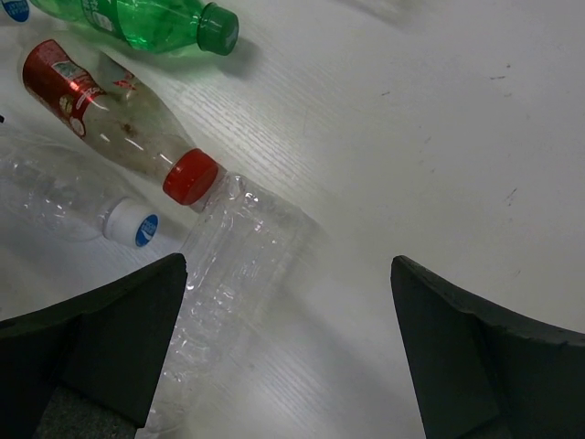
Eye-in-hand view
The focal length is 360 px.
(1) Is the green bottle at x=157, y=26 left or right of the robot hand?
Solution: left
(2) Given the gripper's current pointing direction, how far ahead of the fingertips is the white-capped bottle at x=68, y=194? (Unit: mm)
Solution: 97
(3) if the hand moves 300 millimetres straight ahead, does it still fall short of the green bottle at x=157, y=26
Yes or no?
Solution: No.
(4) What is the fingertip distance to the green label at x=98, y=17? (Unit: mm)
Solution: 224
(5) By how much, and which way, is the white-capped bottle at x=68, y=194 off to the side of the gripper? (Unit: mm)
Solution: left 165
